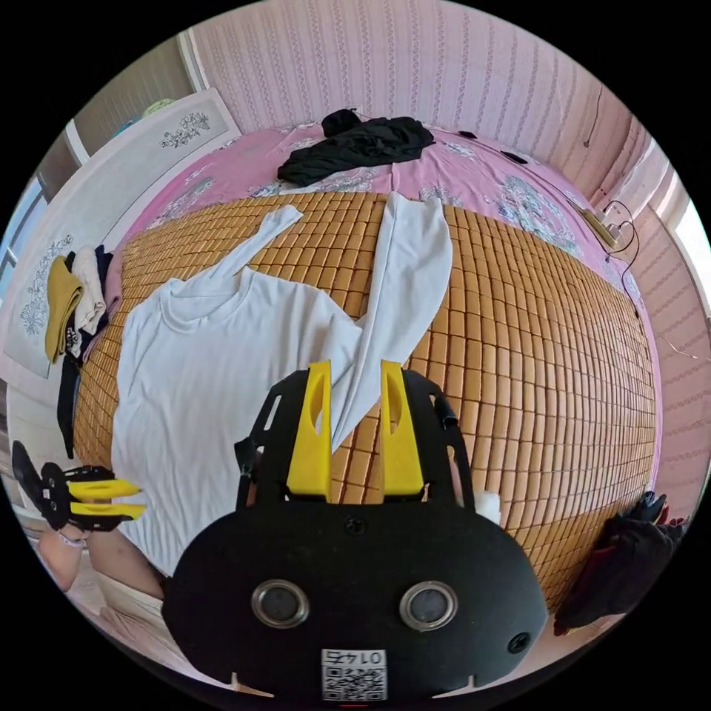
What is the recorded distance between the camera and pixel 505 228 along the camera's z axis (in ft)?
1.070

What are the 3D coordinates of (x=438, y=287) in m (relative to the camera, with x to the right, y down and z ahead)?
(0.119, -0.106, 0.274)

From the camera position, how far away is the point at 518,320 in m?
0.263

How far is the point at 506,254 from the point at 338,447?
0.437 meters

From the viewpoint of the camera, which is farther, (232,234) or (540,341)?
(232,234)

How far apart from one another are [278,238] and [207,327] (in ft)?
0.686

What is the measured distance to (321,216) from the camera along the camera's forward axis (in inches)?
13.90

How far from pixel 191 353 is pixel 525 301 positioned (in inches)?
21.77

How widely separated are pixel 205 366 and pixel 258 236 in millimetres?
259

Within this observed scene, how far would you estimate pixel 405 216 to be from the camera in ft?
1.081

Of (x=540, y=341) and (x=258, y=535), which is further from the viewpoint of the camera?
(x=540, y=341)

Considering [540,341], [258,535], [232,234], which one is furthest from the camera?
[232,234]

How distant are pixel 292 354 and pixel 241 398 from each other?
0.296 ft

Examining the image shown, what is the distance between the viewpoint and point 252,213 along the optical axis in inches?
15.07

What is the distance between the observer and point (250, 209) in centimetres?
39.0

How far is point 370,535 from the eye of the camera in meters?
0.041

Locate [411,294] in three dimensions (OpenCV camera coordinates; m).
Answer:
(0.077, -0.092, 0.273)

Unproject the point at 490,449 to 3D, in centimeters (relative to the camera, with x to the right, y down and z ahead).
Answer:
(16.7, 10.9, 21.3)

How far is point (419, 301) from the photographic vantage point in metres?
0.268

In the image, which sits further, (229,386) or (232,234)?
(232,234)

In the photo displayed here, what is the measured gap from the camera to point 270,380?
0.250 metres

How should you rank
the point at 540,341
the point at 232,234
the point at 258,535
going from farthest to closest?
1. the point at 232,234
2. the point at 540,341
3. the point at 258,535

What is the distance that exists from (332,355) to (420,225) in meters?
0.291
